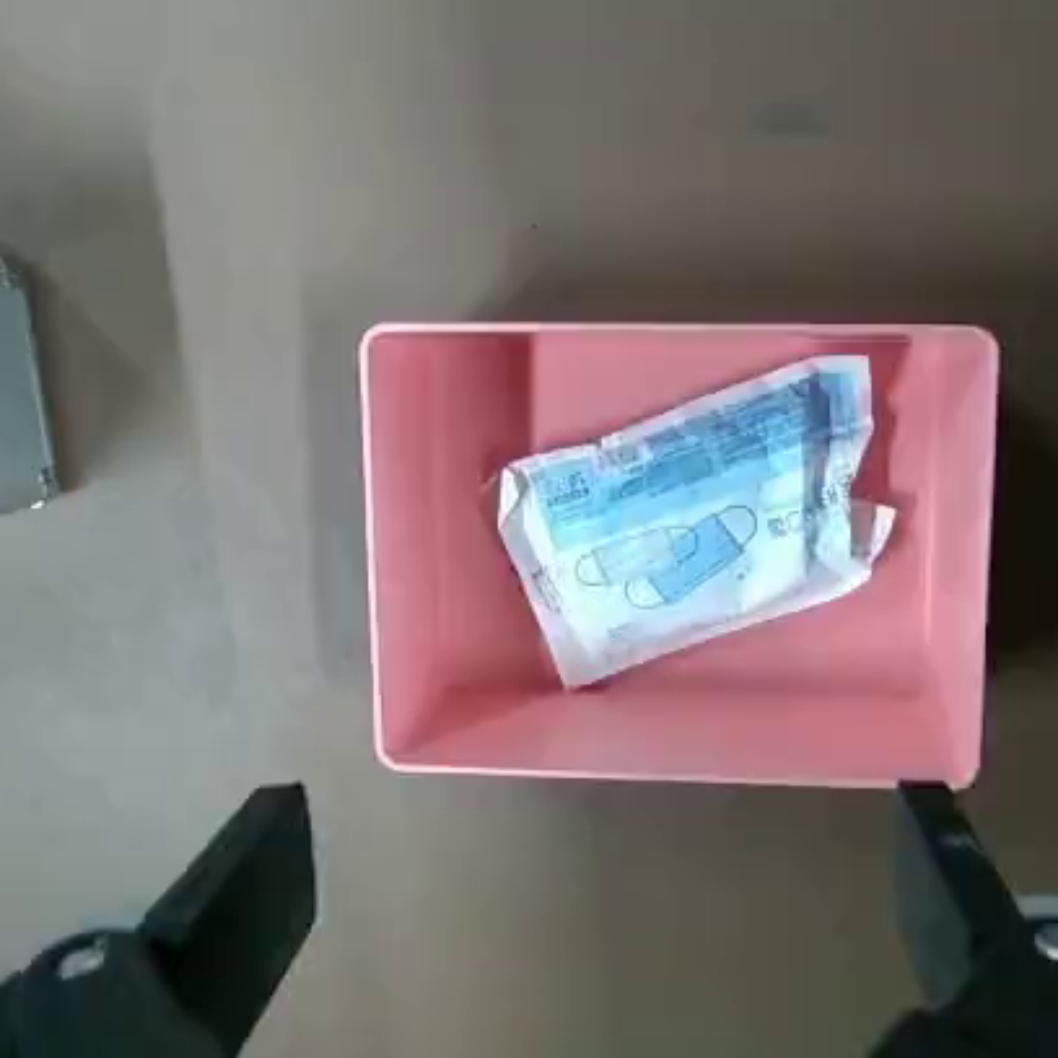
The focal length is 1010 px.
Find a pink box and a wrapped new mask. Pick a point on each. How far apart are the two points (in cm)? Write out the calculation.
Pink box: pixel (675, 763), depth ~ 54.0 cm
Wrapped new mask: pixel (701, 517), depth ~ 58.6 cm
Difference in the image plane ~ 13.0 cm
Depth difference = 58.6 - 54.0 = 4.6 cm
Straight-line distance = sqrt(difference in the image plane**2 + depth difference**2) = sqrt(13.0**2 + 4.6**2) = 13.8 cm
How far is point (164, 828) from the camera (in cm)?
66.8
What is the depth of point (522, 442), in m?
0.620
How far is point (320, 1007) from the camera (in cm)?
67.8
